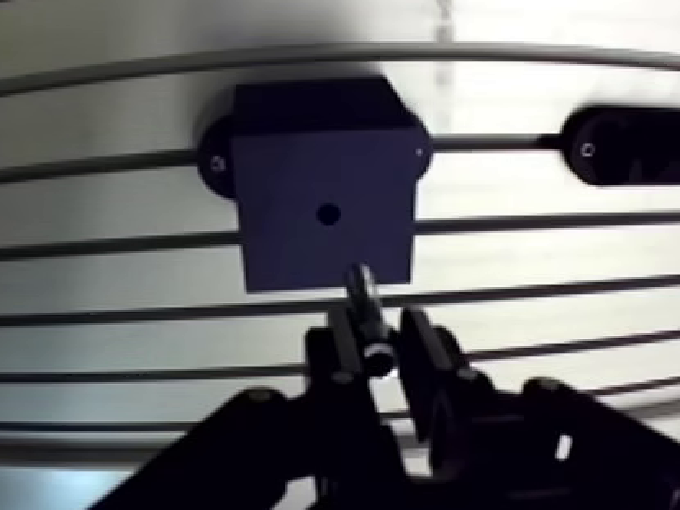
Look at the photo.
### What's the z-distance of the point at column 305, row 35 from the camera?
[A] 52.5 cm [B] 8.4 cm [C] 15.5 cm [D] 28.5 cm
D

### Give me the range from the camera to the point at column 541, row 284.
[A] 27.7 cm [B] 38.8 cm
B

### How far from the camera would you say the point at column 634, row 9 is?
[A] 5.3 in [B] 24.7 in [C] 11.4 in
C

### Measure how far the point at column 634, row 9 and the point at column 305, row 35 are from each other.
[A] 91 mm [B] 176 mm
B

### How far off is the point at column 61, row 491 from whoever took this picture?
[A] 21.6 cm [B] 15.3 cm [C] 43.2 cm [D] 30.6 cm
C

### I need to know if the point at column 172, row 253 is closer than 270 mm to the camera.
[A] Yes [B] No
B

